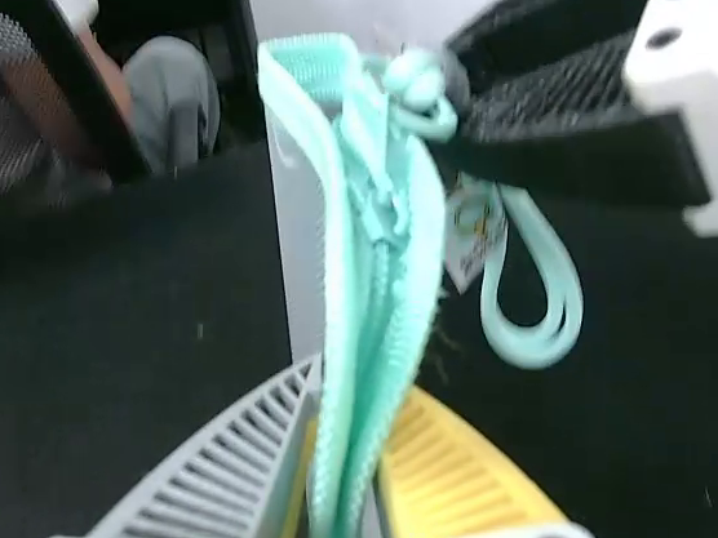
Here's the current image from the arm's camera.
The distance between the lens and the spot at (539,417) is 33 centimetres.
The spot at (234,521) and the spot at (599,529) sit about 25 centimetres from each other.
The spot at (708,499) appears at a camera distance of 28 centimetres.
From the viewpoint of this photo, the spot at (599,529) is 28 centimetres away.
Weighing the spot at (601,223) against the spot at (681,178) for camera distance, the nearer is the spot at (681,178).
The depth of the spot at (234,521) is 8 centimetres.
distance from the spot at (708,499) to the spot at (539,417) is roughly 9 centimetres
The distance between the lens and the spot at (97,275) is 45 centimetres.
